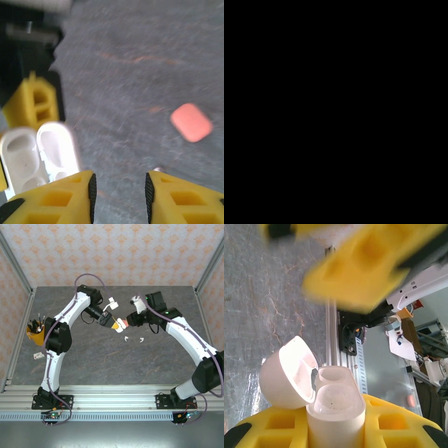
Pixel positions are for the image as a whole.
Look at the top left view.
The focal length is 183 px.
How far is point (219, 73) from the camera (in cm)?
31.8
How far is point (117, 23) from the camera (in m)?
0.416
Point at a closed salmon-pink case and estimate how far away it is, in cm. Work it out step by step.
Location: (192, 122)
Endpoints: (178, 107), (204, 137)
Size in the image = sqrt((204 - 178)^2 + (137 - 107)^2) = 40 px
Actual size: about 6.0 cm
Distance from the camera = focal length * actual size / size in the image = 183 * 6.0 / 40 = 27.4 cm
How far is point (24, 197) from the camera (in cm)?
6.4
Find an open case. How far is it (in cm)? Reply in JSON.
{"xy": [39, 151], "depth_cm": 11.1}
